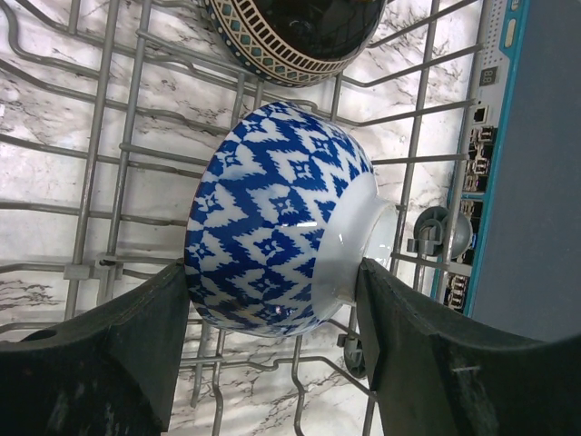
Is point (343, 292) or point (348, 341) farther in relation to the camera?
point (348, 341)

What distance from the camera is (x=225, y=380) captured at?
0.240 metres

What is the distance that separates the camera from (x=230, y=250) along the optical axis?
0.400 ft

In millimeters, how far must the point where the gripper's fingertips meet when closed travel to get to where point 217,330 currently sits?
108

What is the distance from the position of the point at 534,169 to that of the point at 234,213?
33.5 cm

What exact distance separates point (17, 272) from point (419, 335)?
0.189 metres

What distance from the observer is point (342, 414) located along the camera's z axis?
11.88 inches

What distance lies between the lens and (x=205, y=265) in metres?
0.126

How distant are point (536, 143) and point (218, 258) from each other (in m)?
0.344

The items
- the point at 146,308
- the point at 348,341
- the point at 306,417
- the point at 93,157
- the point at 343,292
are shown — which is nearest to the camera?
the point at 146,308

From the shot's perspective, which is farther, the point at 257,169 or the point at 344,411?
the point at 344,411

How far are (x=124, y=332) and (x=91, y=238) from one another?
122 millimetres

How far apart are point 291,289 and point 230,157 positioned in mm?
51

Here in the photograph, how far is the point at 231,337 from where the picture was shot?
0.239 metres

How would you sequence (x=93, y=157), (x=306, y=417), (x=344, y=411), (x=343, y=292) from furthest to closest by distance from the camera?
(x=344, y=411) > (x=306, y=417) > (x=93, y=157) > (x=343, y=292)

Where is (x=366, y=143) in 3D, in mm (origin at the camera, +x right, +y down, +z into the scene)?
(58, -61, 281)

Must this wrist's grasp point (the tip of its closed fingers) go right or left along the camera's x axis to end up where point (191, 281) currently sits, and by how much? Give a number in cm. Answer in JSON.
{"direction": "left", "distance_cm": 3.2}

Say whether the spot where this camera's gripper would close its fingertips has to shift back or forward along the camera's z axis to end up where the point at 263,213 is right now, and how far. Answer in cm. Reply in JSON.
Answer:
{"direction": "back", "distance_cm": 2.9}

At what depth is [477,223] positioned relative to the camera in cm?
31.4

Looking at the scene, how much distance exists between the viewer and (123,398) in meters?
0.085

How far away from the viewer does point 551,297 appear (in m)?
0.390

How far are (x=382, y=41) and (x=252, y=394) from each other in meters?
0.266

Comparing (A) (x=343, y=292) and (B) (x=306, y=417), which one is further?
(B) (x=306, y=417)

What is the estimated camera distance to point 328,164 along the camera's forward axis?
13.1 centimetres

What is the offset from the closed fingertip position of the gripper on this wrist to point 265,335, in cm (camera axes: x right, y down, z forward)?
(-0.6, 2.8, -0.2)

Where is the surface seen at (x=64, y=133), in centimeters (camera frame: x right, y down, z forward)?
(-11.5, -4.4, 17.7)

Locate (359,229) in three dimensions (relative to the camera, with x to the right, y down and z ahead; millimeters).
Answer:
(25, 3, 135)
